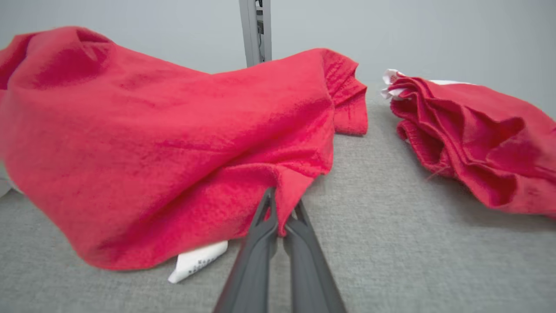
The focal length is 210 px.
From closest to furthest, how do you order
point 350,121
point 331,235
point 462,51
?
1. point 331,235
2. point 350,121
3. point 462,51

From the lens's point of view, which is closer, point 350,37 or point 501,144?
point 501,144

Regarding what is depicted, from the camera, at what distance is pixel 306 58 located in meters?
0.176

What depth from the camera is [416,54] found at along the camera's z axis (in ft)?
1.700

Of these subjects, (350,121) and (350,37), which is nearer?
(350,121)

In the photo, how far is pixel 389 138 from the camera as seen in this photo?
0.195m

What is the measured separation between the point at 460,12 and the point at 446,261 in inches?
23.25

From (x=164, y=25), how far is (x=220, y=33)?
5.56 inches

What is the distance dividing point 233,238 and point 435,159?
0.489 ft

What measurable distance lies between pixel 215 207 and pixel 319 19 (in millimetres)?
533

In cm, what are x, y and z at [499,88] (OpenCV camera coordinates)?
(60.0, -18.2, 54.4)

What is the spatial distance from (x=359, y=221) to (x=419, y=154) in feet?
0.255

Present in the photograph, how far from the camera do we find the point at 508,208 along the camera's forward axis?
0.109 meters

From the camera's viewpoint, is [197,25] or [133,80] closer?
[133,80]

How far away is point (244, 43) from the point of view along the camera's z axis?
543mm

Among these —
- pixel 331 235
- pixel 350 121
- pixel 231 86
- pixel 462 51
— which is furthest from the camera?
pixel 462 51

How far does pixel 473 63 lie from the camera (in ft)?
1.689

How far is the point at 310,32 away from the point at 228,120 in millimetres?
497

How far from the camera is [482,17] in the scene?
446mm

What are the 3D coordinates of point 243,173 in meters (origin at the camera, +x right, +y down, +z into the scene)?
(-0.017, 0.009, 0.115)

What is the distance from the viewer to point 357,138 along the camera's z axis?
0.637 ft

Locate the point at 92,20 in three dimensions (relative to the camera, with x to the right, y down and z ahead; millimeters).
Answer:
(-465, -346, 525)

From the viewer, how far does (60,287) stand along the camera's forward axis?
0.105m
